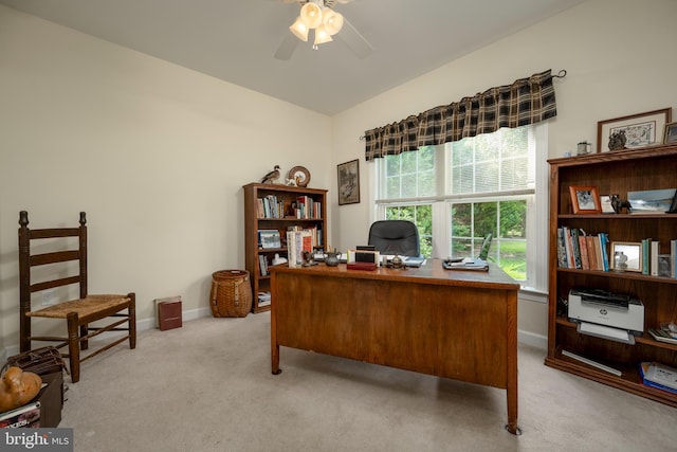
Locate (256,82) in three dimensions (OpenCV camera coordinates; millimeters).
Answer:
(-979, -1718, 3080)

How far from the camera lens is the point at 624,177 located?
1.77 meters

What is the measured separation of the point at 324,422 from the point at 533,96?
279 centimetres

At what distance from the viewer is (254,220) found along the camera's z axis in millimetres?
2986

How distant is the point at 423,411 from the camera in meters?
1.40

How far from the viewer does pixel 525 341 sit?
2.21 m

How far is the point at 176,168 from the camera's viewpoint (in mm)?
2754

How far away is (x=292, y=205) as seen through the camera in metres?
3.53

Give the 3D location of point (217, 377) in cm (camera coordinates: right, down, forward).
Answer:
(-81, 101, 173)

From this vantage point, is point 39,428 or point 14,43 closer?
point 39,428

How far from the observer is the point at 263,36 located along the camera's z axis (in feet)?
7.52

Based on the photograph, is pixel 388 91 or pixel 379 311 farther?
pixel 388 91

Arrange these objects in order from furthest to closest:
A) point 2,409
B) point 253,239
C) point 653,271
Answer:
point 253,239, point 653,271, point 2,409

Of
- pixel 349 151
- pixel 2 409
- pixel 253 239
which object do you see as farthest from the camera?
pixel 349 151

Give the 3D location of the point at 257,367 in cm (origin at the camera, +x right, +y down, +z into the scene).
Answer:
(-58, 101, 185)

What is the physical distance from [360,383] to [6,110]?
131 inches

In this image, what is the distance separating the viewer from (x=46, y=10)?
6.57ft

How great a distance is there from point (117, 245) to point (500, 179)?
12.0ft

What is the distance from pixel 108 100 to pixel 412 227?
310 centimetres

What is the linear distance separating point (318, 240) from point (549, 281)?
255 cm

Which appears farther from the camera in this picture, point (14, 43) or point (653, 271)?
point (14, 43)

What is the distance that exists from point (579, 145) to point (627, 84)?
1.82 feet

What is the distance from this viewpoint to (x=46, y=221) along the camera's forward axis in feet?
6.95
